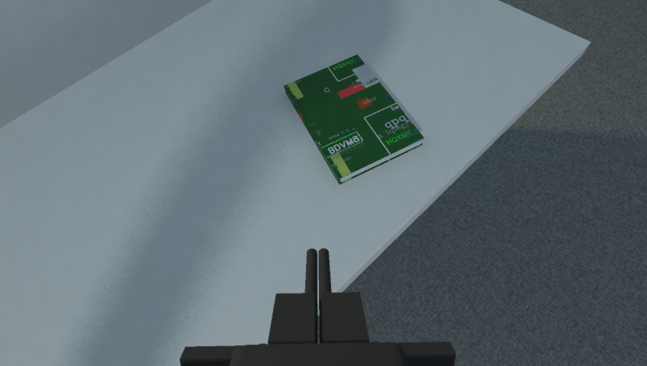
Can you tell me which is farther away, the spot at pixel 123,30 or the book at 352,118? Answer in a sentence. Between the spot at pixel 123,30 and the book at 352,118, the object deeper in the scene is the spot at pixel 123,30.
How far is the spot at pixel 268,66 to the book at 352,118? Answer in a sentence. The actual distance between the spot at pixel 268,66 and the book at 352,118 is close to 0.176 metres.
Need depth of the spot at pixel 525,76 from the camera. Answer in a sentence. The spot at pixel 525,76 appears at a camera distance of 0.469 metres.
